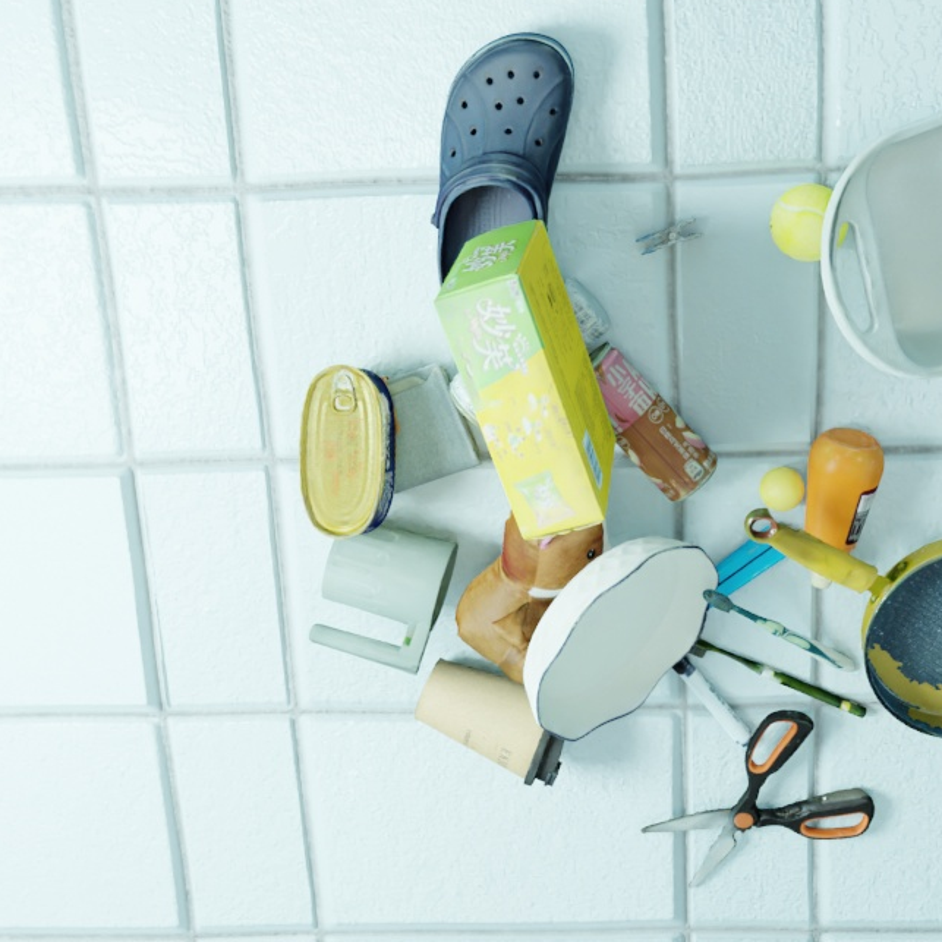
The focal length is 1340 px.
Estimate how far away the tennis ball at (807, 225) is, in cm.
112.7
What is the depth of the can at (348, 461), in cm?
115.6
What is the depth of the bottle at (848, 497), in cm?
119.9
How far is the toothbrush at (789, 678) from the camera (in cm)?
126.7
